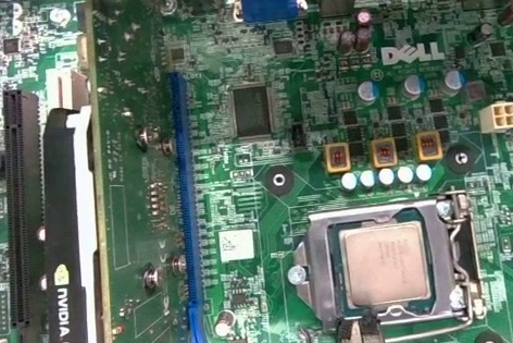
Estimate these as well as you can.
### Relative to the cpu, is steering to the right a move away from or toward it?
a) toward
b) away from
a

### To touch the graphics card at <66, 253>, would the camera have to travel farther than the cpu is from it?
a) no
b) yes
a

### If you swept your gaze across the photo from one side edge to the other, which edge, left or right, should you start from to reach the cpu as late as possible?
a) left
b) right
a

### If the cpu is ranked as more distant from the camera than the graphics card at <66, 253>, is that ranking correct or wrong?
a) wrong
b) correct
b

